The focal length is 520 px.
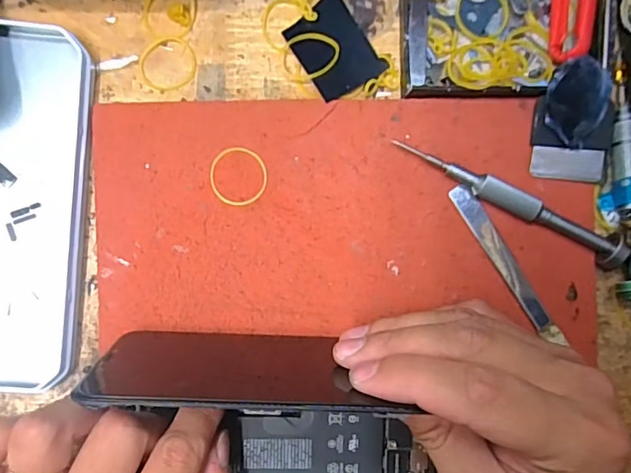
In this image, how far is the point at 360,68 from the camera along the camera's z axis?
0.277m

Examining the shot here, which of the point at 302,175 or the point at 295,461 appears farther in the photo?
the point at 302,175

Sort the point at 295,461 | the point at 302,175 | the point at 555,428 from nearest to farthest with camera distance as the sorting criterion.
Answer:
the point at 555,428, the point at 295,461, the point at 302,175

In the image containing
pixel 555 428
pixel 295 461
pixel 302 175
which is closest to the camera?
pixel 555 428

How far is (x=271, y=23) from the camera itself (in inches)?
11.00

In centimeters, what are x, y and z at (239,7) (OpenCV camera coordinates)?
(-4.0, -11.4, 27.9)

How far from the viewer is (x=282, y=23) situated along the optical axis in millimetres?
279

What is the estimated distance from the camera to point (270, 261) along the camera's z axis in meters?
0.262

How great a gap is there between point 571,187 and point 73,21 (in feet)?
0.880

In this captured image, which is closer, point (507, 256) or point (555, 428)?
point (555, 428)

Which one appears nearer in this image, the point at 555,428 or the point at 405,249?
the point at 555,428

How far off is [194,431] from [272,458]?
2.09 inches

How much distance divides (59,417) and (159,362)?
80 mm

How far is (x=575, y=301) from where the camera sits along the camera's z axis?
0.272 meters

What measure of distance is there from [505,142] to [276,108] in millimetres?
118

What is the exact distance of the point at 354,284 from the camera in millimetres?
264

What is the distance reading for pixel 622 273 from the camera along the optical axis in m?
0.279

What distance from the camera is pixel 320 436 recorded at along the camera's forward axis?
247mm

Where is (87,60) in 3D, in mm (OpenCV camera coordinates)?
(-111, -84, 260)

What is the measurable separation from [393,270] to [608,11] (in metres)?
0.167

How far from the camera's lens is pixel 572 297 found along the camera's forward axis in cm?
27.2

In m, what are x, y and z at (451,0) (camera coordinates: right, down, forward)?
(0.069, -0.118, 0.285)

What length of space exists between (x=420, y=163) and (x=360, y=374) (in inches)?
5.00
